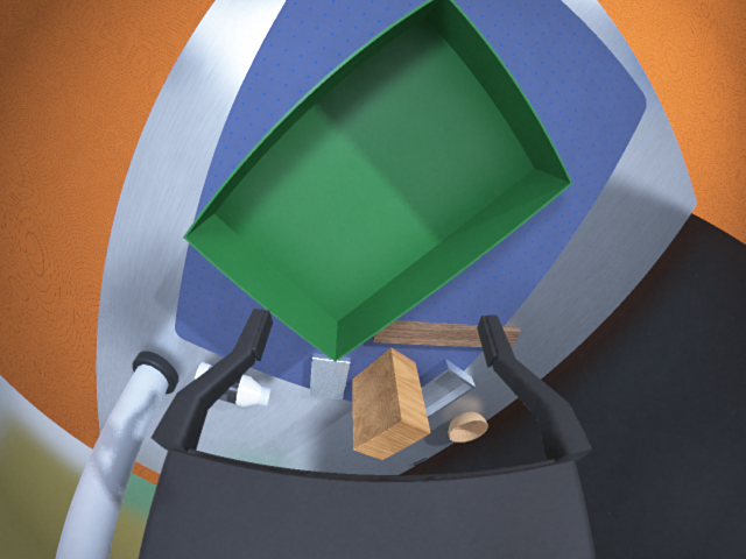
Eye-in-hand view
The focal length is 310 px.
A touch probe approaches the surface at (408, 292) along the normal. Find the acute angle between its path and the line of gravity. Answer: 90 deg
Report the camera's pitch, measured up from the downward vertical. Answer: 30 deg
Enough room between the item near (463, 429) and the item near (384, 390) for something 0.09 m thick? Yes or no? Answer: yes
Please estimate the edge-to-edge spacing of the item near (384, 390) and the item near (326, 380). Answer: 0.01 m
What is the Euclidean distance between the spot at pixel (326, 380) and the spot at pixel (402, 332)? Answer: 0.14 m
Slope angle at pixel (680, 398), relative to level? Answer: 90 deg
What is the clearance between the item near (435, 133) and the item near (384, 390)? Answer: 0.08 m
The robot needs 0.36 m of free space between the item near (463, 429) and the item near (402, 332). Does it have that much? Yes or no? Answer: no
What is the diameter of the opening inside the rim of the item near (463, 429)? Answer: 0.07 m
